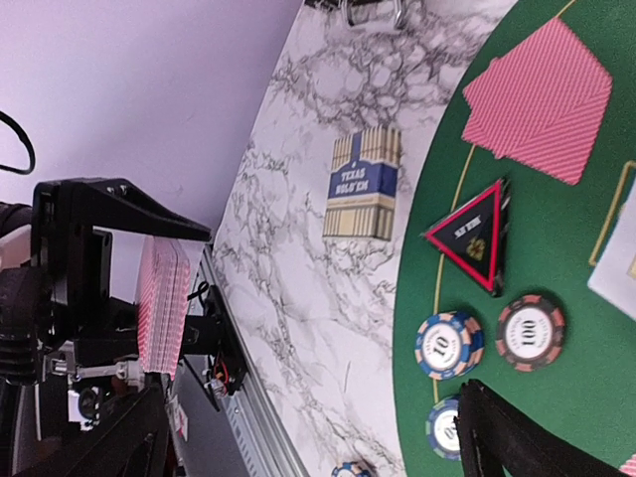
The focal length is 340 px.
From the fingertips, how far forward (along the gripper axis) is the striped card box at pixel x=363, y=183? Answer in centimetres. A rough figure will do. 19 cm
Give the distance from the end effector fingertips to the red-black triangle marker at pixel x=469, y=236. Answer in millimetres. 140 mm
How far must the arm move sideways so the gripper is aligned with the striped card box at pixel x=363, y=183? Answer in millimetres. 42 mm to the right
